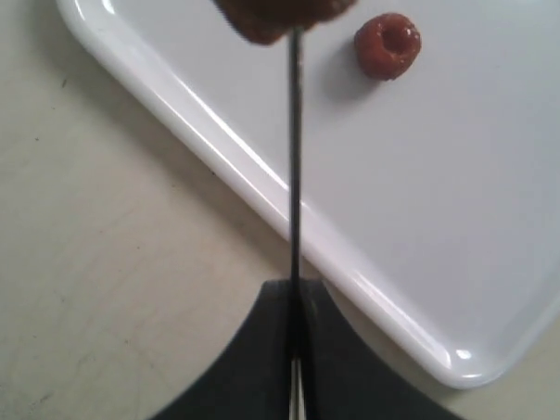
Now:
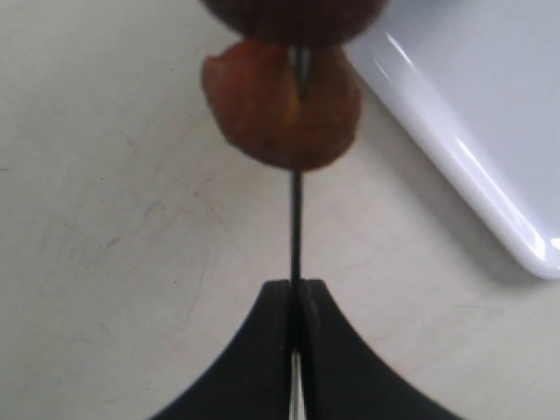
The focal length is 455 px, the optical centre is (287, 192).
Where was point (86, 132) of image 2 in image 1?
[22, 294]
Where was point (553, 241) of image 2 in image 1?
[457, 352]
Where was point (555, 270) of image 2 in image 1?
[462, 379]
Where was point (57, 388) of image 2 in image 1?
out of view
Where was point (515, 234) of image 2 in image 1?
[422, 349]
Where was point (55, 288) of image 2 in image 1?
out of view
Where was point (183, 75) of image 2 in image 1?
[113, 236]
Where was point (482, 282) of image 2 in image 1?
hidden
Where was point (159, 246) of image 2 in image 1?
[92, 396]
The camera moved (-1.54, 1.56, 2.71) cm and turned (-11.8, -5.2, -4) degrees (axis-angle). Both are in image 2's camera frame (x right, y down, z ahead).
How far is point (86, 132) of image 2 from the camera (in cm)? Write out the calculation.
Match in image 1: (22, 294)
Lens distortion: small
Corrected for the turn = (22, 294) rotated by (11.8, 5.2, 4) degrees = (76, 180)
Parallax in y = 180 - 132 = 48 px
Pixels from centre = 180 - 192 = -12 px
Depth = (focal length * move down - pixels from centre * move ahead) / parallax = (455 * 1.56 - (-12) * 2.71) / 48 = (709.8 - (-32.52)) / 48 = 742.32 / 48 = 15.5 cm
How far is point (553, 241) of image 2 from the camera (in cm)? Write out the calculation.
Match in image 1: (457, 352)
Lens distortion: small
Corrected for the turn = (457, 352) rotated by (11.8, 5.2, 4) degrees = (487, 269)
Parallax in x = 487 - 553 = -66 px
Pixels from centre = 487 - 287 = 200 px
Depth = (focal length * move right - pixels from centre * move ahead) / parallax = (455 * (-1.54) - 200 * 2.71) / (-66) = (-700.7 - 542) / (-66) = -1242.7 / (-66) = 18.8 cm
